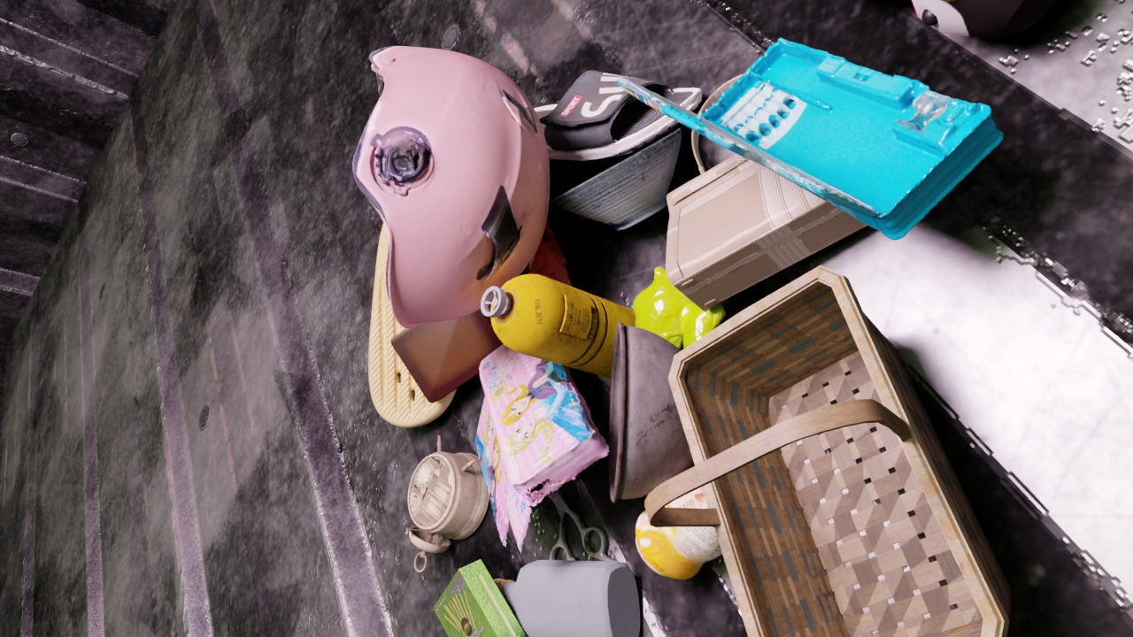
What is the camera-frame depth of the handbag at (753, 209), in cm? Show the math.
Opposite edges: (691, 131), (863, 227)
Actual span across the line of sight ≈ 16.4 cm
Apparent span = √((863 − 691)² + (227 − 131)²) = 197 px
Focal length ≈ 810 px
Depth = focal length × actual span ÷ apparent span = 810 × 16.4 ÷ 197 = 67.4 cm
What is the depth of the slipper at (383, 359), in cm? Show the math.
Opposite edges: (379, 232), (450, 404)
Actual span across the line of sight ≈ 21.6 cm
Apparent span = √((450 − 379)² + (404 − 232)²) = 186 px
Depth = focal length × actual span ÷ apparent span = 810 × 21.6 ÷ 186 = 94.1 cm
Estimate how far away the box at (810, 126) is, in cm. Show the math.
Opposite edges: (618, 80), (905, 235)
Actual span across the line of sight ≈ 22.9 cm
Apparent span = √((905 − 618)² + (235 − 80)²) = 326 px
Depth = focal length × actual span ÷ apparent span = 810 × 22.9 ÷ 326 = 56.9 cm
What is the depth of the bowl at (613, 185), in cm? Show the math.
Opposite edges: (552, 200), (677, 161)
Actual span across the line of sight ≈ 12.3 cm
Apparent span = √((677 − 552)² + (200 − 161)²) = 131 px
Depth = focal length × actual span ÷ apparent span = 810 × 12.3 ÷ 131 = 76.1 cm
